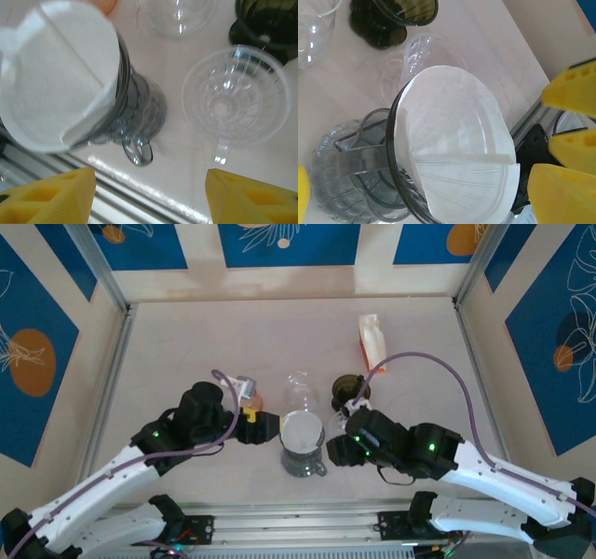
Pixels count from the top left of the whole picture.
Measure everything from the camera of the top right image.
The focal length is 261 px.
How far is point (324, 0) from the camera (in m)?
0.35
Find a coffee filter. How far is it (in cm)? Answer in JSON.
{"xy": [457, 141], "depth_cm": 19.2}
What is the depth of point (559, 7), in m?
0.63
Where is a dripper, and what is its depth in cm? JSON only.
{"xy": [364, 191], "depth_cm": 20.4}
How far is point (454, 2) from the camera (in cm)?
53.4
